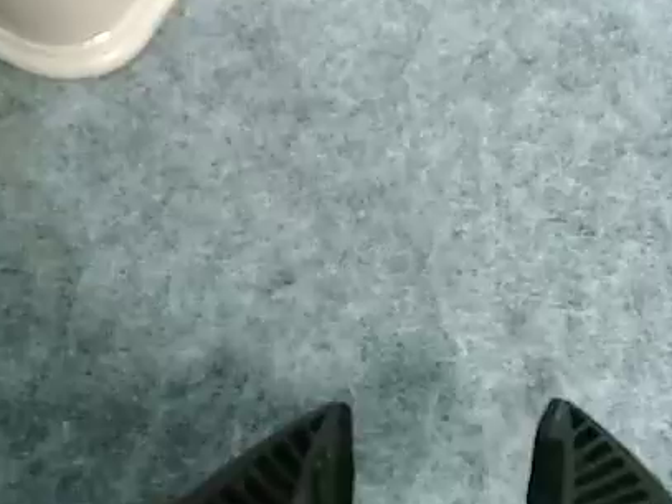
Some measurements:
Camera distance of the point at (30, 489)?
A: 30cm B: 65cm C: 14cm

C: 14cm

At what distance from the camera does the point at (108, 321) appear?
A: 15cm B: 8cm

A: 15cm

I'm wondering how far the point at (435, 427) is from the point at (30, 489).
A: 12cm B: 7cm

B: 7cm

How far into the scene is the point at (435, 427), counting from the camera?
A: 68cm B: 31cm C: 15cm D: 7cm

C: 15cm

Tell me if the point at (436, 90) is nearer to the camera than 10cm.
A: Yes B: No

B: No

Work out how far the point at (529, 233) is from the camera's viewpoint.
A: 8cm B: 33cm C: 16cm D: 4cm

C: 16cm

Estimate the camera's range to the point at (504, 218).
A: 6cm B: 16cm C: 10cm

B: 16cm

